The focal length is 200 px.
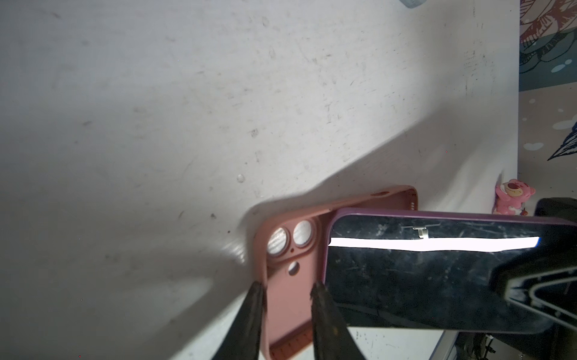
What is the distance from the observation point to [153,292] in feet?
0.264

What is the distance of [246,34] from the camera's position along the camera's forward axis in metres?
0.089

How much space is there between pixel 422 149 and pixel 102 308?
0.760 ft

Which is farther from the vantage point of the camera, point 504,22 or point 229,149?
point 504,22

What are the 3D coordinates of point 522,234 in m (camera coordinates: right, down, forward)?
(0.136, 0.032, 0.117)

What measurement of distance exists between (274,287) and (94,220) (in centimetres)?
8.2

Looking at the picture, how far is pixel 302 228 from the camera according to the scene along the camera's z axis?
0.115 meters

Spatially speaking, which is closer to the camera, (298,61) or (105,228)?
(105,228)

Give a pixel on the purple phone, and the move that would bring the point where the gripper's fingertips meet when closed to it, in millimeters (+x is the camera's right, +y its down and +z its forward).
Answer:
(421, 274), offset (80, 3, 25)

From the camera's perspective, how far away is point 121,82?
0.068m

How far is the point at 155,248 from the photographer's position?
0.260 feet

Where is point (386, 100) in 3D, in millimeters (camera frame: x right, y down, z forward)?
(73, -52, 149)

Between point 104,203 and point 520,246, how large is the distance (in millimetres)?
206

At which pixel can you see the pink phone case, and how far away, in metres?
(290, 249), 0.111 metres

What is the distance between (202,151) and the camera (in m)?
0.084

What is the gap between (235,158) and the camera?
0.301 feet

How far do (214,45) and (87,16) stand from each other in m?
0.038

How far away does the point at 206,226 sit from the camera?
0.089m

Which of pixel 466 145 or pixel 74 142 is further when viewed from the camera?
pixel 466 145
